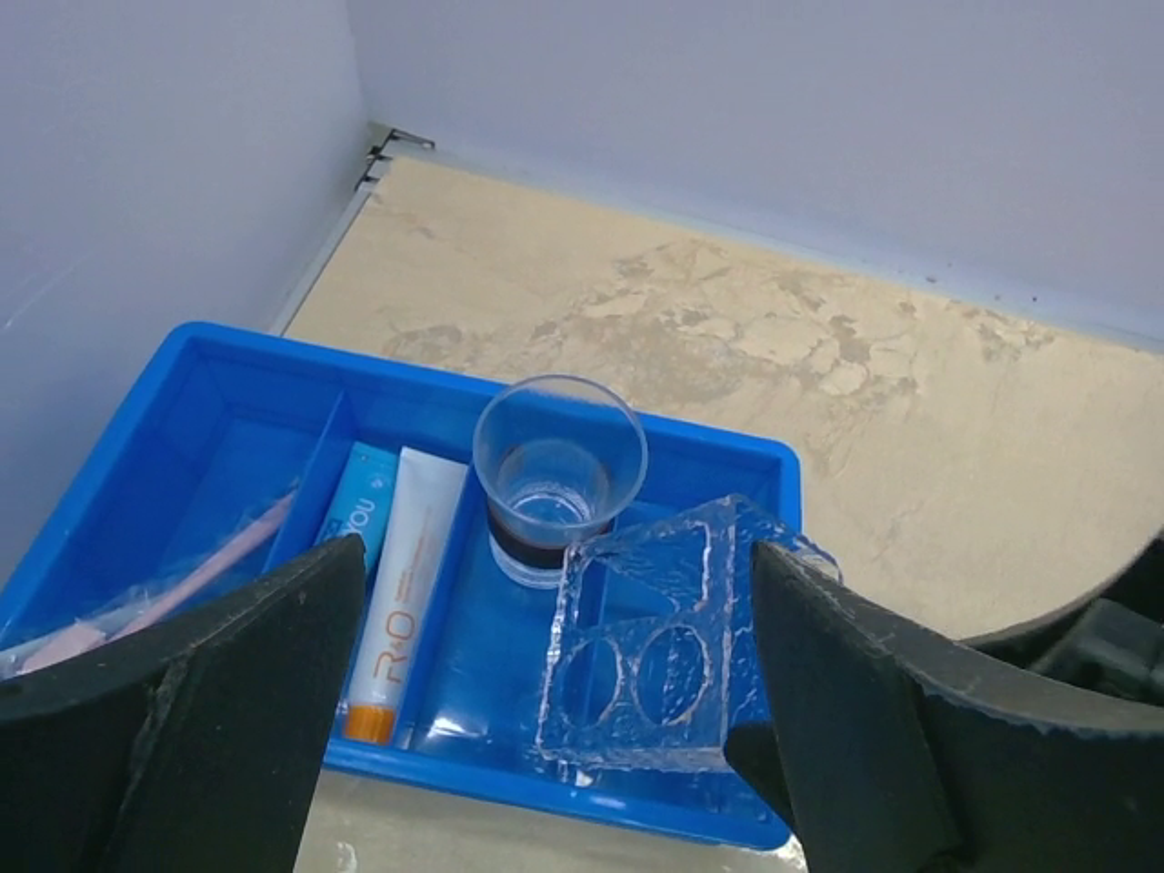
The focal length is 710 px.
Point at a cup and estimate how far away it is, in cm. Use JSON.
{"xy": [559, 446], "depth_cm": 38.7}
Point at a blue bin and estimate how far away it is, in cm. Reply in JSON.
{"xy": [237, 417], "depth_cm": 43.9}
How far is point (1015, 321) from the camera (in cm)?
58.3
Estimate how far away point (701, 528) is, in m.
0.284
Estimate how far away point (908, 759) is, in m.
0.077
